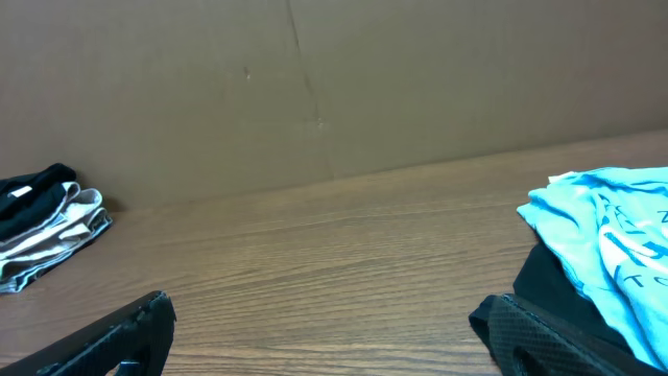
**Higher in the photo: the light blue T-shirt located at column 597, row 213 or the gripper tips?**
The light blue T-shirt located at column 597, row 213

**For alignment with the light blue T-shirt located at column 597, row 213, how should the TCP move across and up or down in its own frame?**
26.1 cm right, then 9.0 cm down

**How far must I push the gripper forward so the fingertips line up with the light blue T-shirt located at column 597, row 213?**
Around 22.0 cm

